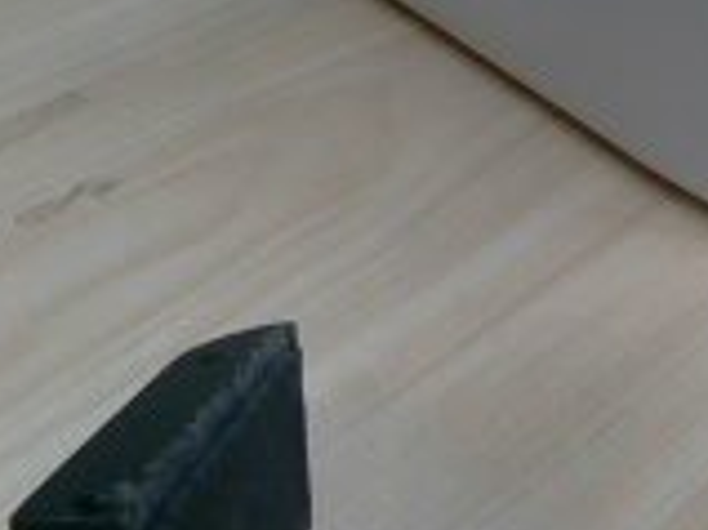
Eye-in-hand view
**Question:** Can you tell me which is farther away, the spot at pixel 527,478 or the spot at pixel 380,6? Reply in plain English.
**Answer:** Farther: the spot at pixel 380,6

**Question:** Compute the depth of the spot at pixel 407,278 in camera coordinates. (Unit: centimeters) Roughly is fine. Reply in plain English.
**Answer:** 18 cm from the camera.

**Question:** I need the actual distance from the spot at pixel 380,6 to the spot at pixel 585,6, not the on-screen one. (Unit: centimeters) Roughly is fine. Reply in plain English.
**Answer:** The distance is about 7 cm.

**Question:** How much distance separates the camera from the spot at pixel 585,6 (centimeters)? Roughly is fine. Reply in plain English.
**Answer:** Depth: 17 cm.

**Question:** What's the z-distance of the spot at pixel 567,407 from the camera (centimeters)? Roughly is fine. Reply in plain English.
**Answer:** The camera is 16 cm from the spot at pixel 567,407.

